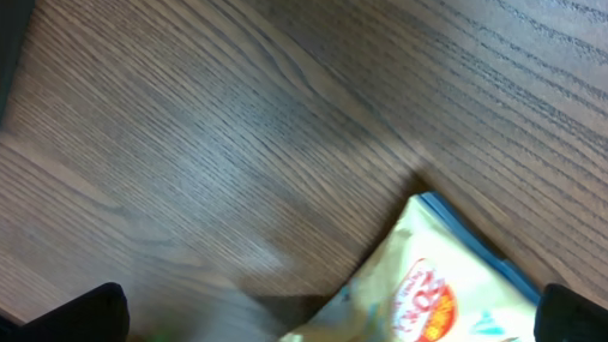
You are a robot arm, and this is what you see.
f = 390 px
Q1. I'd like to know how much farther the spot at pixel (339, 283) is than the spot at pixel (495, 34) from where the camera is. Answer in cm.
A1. Around 9.1 cm

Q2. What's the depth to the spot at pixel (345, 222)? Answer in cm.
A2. Around 23.3 cm

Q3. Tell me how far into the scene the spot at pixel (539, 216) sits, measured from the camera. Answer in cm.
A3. Around 20.3 cm

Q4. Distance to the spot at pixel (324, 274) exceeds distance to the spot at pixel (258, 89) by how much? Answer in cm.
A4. Around 5.3 cm

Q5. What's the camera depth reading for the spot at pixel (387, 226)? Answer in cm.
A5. Around 22.7 cm

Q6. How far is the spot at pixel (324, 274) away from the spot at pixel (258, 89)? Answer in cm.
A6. Around 12.7 cm

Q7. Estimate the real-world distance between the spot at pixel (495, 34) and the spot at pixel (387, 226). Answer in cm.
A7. Around 11.6 cm

